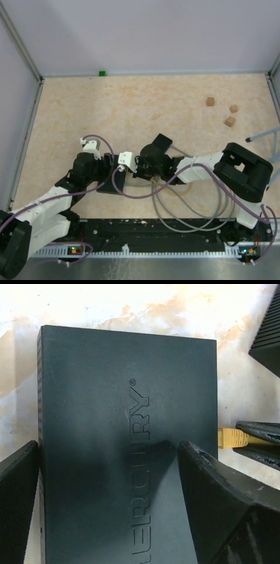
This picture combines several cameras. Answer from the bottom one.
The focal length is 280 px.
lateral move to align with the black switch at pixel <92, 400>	1.0cm left
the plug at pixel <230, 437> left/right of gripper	Right
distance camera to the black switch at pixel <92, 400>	13.7cm
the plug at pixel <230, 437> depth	17.4cm
